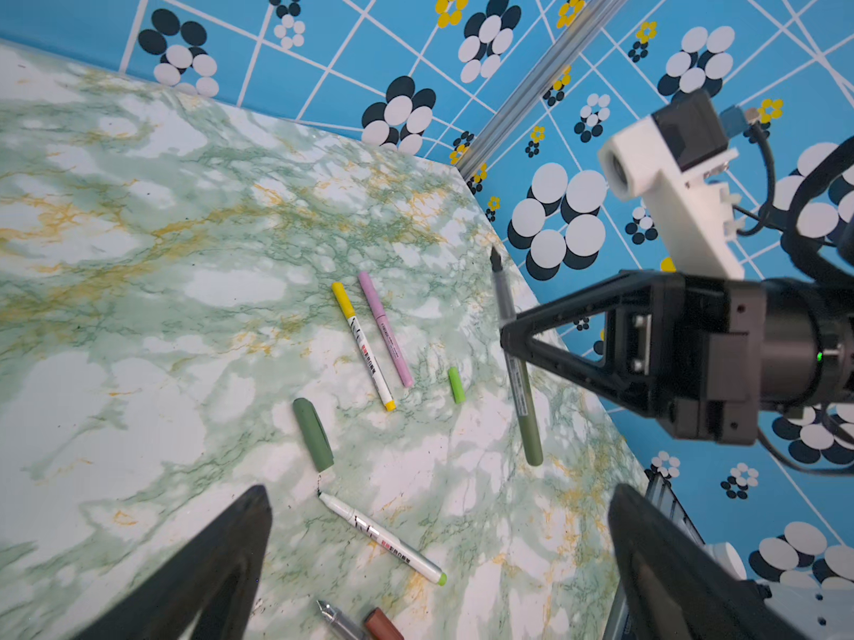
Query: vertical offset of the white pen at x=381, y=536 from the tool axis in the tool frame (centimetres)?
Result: For the arm to point straight at the white pen at x=381, y=536, its up/down shift in the tool frame is 20.0 cm down.
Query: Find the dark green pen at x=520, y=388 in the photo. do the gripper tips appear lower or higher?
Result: The gripper tips are lower in the photo.
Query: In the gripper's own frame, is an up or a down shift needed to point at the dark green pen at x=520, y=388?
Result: The gripper should go down.
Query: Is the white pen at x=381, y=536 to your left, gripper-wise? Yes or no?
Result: Yes
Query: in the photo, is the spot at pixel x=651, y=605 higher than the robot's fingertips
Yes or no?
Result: No.
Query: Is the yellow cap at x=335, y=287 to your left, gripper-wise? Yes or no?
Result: Yes
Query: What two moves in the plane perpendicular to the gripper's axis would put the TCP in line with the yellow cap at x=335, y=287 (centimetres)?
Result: You'd move 10.6 cm to the left and 7.8 cm down.
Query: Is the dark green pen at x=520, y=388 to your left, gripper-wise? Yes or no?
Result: No
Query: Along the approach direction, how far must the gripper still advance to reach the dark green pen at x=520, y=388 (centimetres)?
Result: 10.1 cm.
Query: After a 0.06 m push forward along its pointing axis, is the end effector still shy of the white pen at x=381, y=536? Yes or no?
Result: Yes
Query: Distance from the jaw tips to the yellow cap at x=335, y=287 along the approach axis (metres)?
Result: That'd be 0.291 m.
